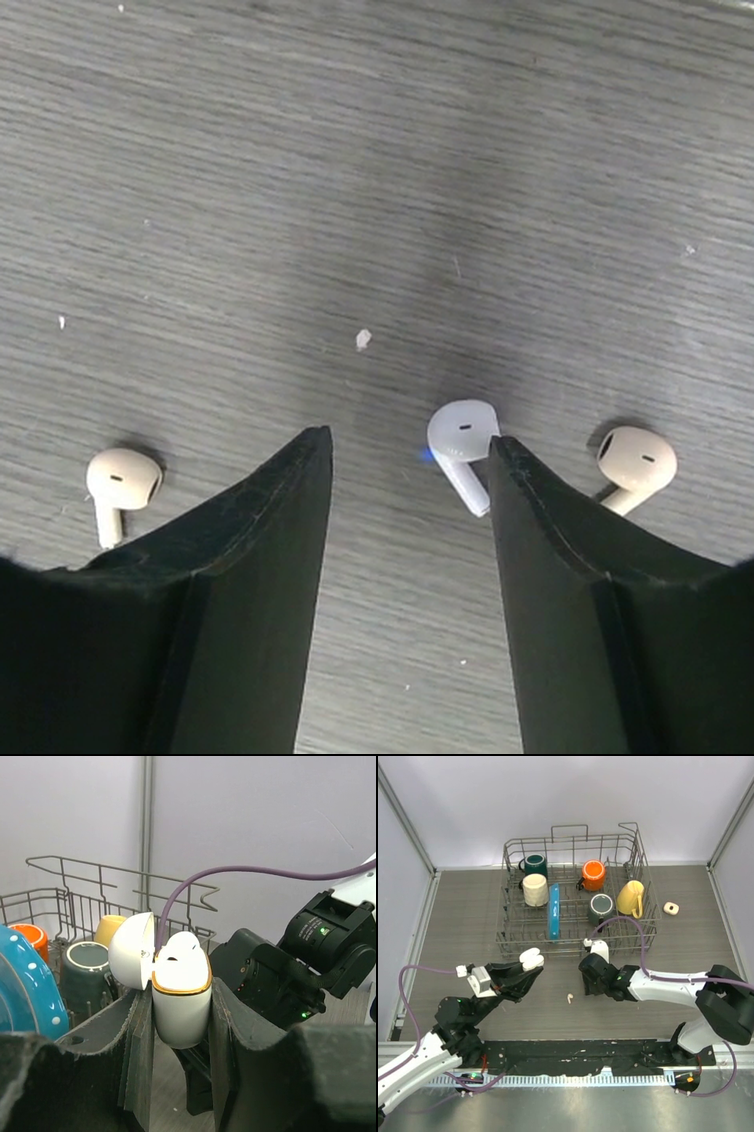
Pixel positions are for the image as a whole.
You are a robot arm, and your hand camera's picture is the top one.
Query: Is the small white plastic earbud at (462, 439) on the left or right of the gripper as seen in the photo?
Result: It's right for the small white plastic earbud at (462, 439).
Query: Is the cream-white earbud at (121, 477) to the gripper's left or to its right?
Result: Pretty sure it's left.
